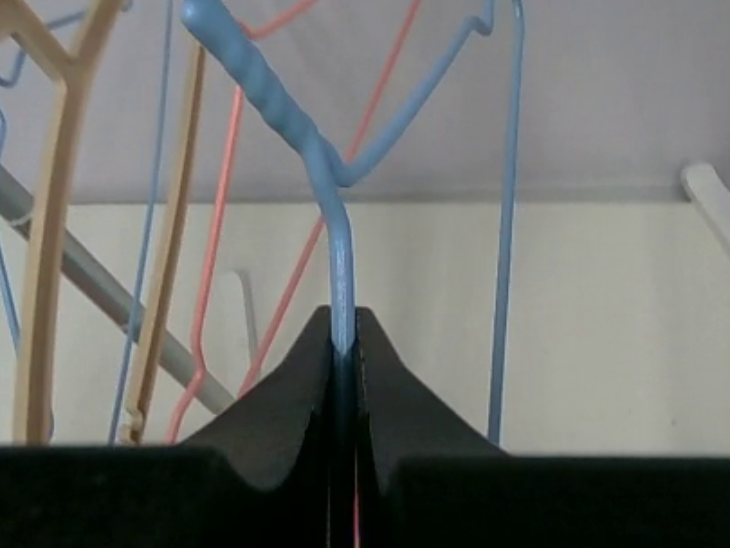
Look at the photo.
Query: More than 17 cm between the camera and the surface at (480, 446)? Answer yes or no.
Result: no
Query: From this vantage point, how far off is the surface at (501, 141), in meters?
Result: about 0.722 m
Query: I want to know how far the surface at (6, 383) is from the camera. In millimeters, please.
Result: about 835 mm
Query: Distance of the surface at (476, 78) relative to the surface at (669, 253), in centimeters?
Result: about 25.5 cm
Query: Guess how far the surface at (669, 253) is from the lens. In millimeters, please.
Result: about 690 mm
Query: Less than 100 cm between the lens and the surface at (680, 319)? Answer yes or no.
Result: yes
